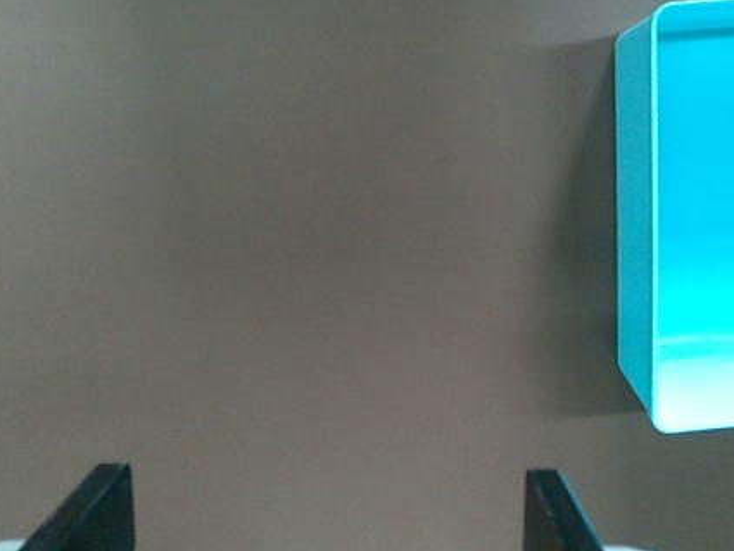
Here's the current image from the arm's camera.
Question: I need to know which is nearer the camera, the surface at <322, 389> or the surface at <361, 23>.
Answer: the surface at <361, 23>

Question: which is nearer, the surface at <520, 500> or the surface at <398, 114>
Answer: the surface at <398, 114>

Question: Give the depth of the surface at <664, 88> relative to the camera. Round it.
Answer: approx. 55cm

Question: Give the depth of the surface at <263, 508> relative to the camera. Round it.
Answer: approx. 65cm

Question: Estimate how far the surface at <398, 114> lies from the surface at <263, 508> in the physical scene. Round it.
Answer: approx. 39cm

